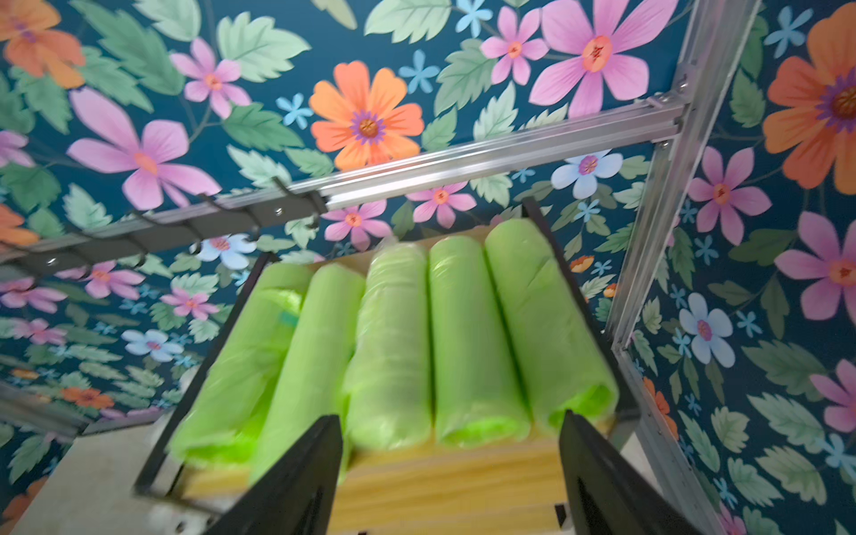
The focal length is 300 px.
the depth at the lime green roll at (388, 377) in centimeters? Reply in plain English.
The lime green roll at (388, 377) sits about 17.3 centimeters away.
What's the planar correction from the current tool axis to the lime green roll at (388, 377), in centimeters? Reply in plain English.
The sideways and vertical offset from the gripper's axis to the lime green roll at (388, 377) is 3.6 centimeters left and 4.6 centimeters down.
